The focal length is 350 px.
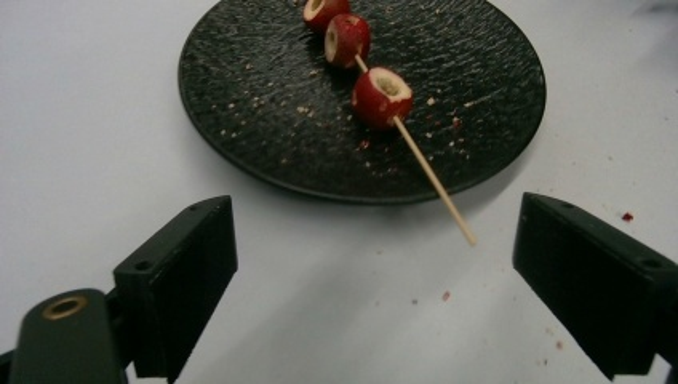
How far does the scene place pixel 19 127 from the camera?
0.634ft

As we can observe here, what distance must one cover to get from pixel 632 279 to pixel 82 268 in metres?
0.19

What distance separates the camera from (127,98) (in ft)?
0.68

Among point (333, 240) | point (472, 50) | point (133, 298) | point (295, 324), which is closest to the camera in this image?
point (133, 298)

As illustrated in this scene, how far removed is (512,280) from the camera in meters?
0.15

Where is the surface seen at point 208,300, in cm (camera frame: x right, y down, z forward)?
(-3.1, 2.6, 8.2)

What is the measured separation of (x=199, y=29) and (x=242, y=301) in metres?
0.16

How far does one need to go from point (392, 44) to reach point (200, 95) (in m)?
0.13

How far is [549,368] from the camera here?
0.447 feet

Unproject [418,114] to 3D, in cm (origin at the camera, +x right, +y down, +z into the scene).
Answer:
(4.4, -4.4, 19.5)

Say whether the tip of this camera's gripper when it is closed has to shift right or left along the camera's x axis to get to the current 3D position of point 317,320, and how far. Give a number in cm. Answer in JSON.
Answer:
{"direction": "left", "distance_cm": 1.9}

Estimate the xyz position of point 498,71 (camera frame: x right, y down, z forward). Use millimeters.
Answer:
(95, -73, 207)

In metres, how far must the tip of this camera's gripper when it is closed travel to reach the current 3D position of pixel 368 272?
0.05

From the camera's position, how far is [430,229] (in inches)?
6.62

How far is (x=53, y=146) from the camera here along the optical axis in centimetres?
18.7

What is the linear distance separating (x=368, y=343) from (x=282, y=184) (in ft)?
0.24

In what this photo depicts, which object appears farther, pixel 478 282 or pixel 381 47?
pixel 381 47

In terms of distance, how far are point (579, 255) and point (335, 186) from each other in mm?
96

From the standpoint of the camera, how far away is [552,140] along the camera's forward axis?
20.2cm

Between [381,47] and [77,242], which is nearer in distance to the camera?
[77,242]

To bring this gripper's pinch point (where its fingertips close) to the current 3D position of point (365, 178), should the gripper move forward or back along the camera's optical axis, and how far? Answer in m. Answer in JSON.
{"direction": "forward", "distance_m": 0.046}

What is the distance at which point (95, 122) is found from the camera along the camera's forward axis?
197 mm

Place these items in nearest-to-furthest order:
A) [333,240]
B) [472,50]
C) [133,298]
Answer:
1. [133,298]
2. [333,240]
3. [472,50]

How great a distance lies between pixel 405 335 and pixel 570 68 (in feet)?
0.71

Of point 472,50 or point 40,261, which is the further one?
point 472,50

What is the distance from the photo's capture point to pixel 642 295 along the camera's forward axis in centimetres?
6.2

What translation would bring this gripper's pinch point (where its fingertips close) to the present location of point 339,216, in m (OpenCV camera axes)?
(-0.009, 0.004, 0.056)
